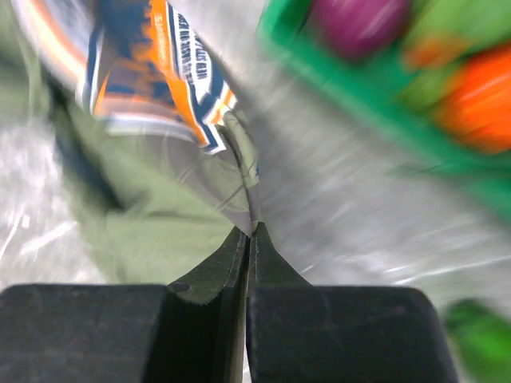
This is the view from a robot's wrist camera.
Q: What's nearer the fingertips, the green crate at <364, 88> or the garment at <130, 88>?
A: Looks like the green crate.
Q: Can you tell me the distance from the gripper's fingers to the green bottle at <480, 333>?
A: roughly 25 cm
